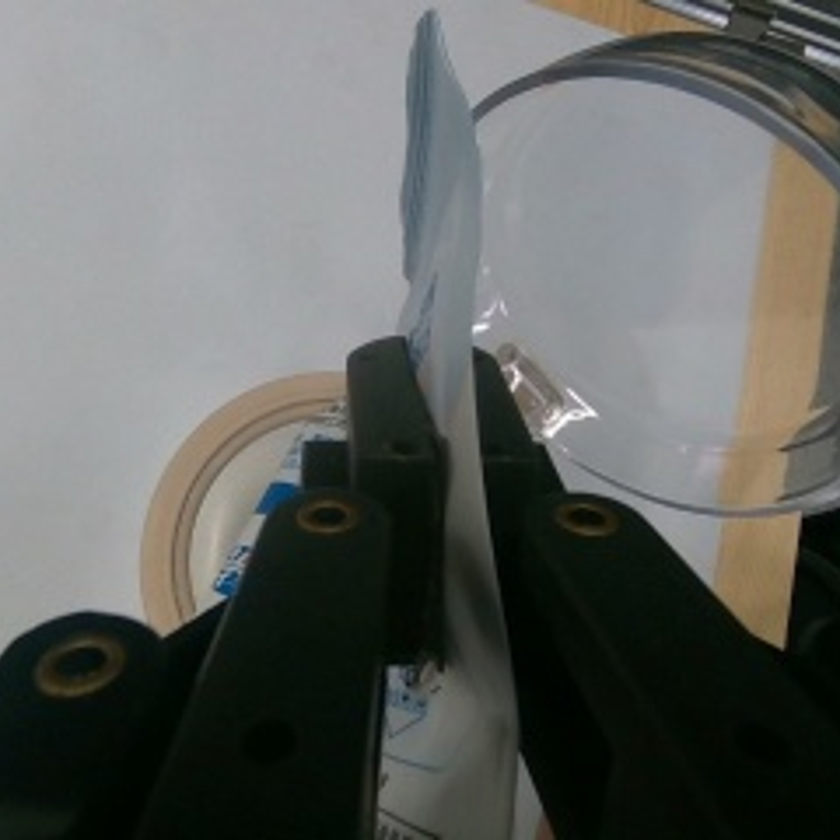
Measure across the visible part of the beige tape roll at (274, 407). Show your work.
Real size ≈ 5.3 cm
Edges: (143, 595), (291, 378)
Size in pixels = sqrt((291 - 143)^2 + (595 - 378)^2) = 263 px
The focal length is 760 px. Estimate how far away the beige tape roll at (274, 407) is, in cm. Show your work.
Distance from the camera = focal length * real size / size in pixels = 760 * 5.3 / 263 = 15.3 cm
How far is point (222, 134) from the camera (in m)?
0.270
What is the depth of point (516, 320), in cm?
14.7
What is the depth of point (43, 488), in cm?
23.9
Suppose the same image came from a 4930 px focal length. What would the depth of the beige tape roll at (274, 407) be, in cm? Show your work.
Distance from the camera = focal length * real size / size in pixels = 4930 * 5.3 / 263 = 99.3 cm
